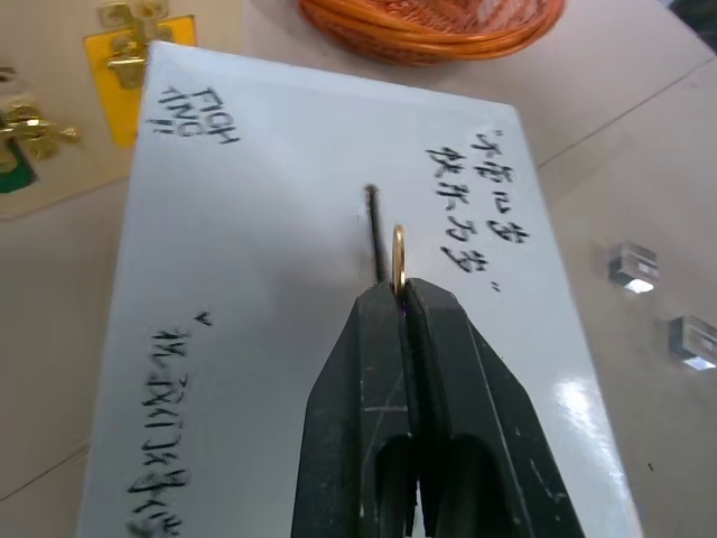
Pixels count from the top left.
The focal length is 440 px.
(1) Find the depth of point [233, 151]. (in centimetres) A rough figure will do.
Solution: I'd say 13cm.
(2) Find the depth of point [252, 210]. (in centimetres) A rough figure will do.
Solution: I'd say 13cm.
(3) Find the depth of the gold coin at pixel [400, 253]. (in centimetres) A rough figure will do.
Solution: I'd say 12cm.
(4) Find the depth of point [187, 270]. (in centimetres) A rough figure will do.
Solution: I'd say 11cm.
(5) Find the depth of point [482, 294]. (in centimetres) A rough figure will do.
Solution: I'd say 13cm.
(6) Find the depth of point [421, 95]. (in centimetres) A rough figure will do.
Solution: I'd say 16cm.
